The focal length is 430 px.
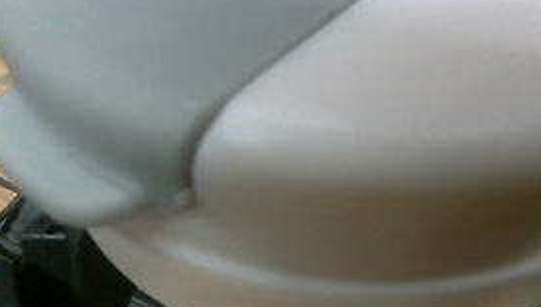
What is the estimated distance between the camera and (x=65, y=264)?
0.068 m

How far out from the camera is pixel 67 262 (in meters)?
0.068

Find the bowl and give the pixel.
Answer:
(400, 150)

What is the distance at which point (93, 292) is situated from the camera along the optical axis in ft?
0.239

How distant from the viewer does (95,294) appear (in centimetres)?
7.3
